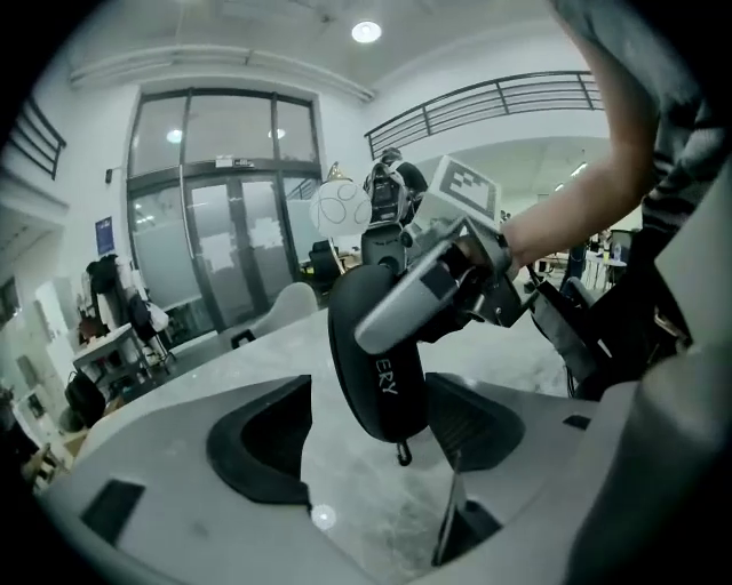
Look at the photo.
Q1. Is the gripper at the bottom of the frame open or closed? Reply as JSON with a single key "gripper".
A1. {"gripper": "open"}

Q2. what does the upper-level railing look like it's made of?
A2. The railing looks like it's made of dark-painted metal.

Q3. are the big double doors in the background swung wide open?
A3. No, they're shut.

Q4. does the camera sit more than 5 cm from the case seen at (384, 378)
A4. yes

